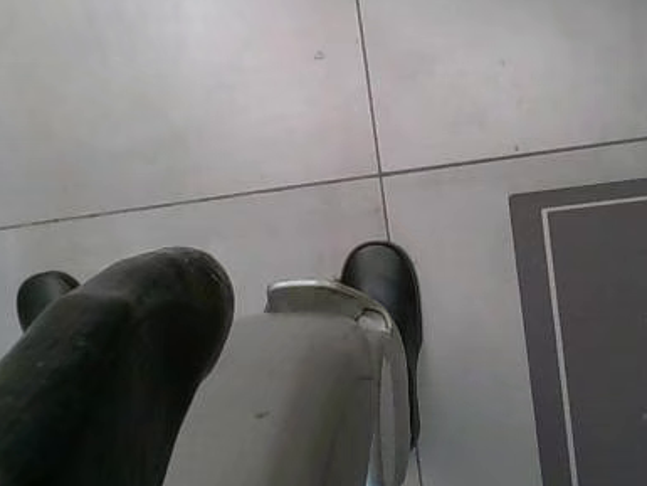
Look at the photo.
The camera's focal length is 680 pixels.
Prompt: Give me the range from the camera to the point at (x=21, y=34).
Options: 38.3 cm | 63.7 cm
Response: 63.7 cm

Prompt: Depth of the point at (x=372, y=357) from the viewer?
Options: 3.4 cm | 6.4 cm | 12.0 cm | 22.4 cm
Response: 22.4 cm

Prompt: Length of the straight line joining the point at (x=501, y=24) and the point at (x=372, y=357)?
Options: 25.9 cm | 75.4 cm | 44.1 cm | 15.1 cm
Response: 44.1 cm

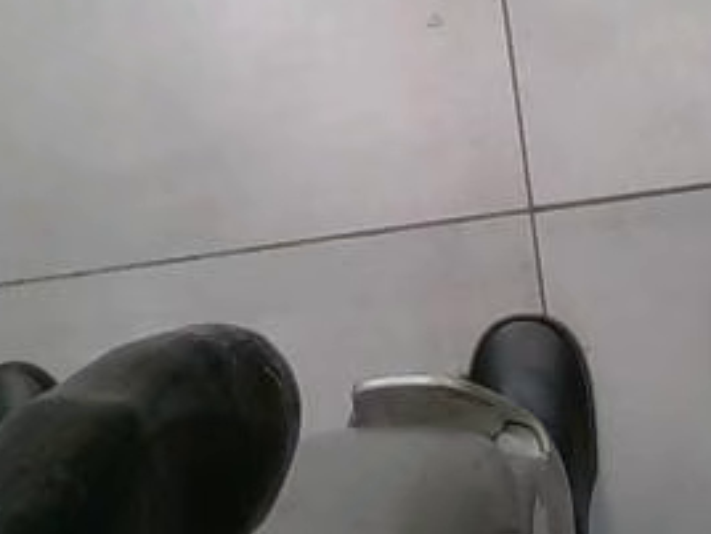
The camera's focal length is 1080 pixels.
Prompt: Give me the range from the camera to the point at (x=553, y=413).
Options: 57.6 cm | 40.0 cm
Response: 57.6 cm

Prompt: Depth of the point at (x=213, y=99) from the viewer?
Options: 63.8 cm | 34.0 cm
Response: 63.8 cm

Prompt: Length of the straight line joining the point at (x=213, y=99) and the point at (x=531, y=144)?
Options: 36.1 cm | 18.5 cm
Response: 18.5 cm

